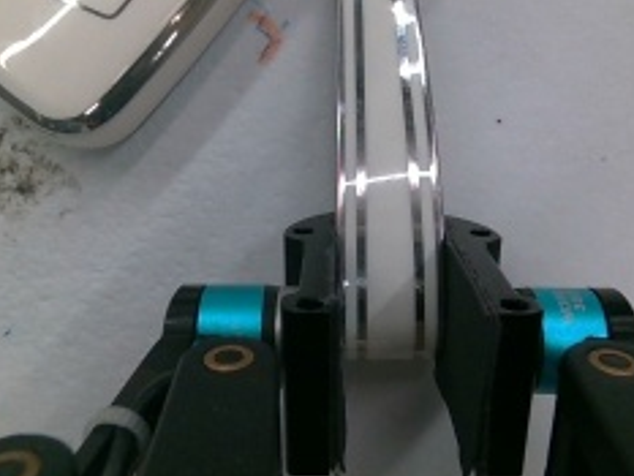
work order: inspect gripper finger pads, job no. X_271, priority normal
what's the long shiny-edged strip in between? it's between the two black gripper fingers.
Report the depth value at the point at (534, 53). About 11.5 centimetres.
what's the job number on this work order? the job number is X_271.
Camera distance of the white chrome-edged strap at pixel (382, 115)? 9.2 centimetres or so.
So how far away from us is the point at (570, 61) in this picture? Roughly 11.5 centimetres.
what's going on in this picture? a black gripper with teal parts has its fingers around a white strip with shiny silver edges, over a pale surface with another glossy white object and some dark smudges on it.
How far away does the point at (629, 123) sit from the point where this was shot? 11.4 centimetres from the camera.
